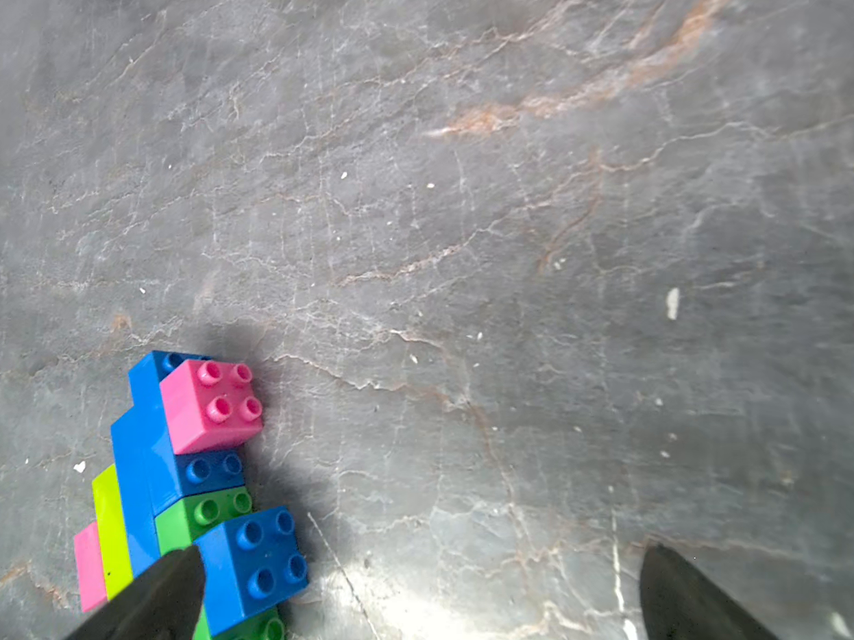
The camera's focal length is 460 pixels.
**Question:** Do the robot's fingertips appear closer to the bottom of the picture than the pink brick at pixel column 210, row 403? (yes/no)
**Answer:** Yes.

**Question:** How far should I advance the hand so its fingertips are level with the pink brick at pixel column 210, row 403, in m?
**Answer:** I'd say 0.090 metres.

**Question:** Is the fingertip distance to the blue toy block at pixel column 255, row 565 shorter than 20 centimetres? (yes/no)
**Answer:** yes

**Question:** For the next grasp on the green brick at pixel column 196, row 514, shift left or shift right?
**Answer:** I'd say left.

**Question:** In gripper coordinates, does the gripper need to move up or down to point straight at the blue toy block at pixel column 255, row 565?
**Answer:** It's down in the gripper's frame.

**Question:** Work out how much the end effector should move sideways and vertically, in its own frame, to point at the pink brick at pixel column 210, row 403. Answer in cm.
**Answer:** Move the gripper 8.9 centimetres left and 2.9 centimetres down.

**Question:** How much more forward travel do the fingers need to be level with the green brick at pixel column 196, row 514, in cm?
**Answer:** Still 6.6 centimetres.

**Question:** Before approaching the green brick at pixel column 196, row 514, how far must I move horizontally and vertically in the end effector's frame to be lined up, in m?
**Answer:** Move 0.091 metres left and 0.061 metres down.

